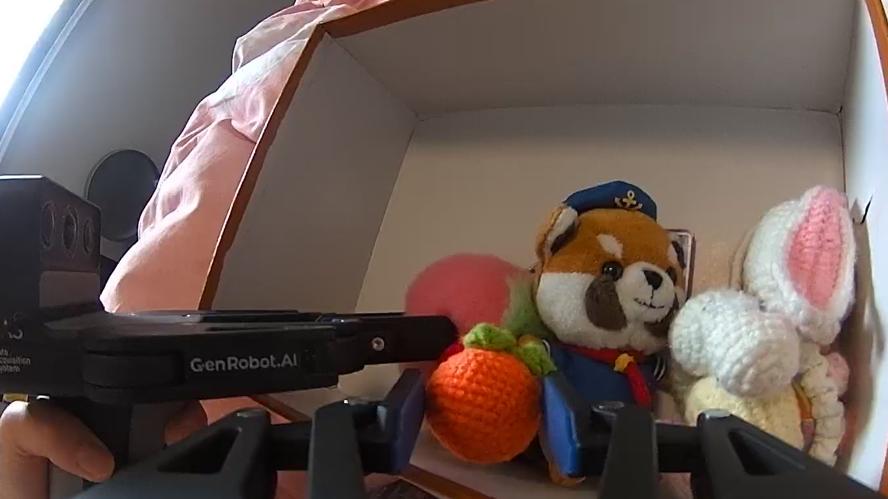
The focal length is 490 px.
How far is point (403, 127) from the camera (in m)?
0.35
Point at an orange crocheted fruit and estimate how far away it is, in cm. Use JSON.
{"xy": [483, 396], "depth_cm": 12.7}
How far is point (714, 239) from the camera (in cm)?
22.6
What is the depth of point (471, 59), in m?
0.28
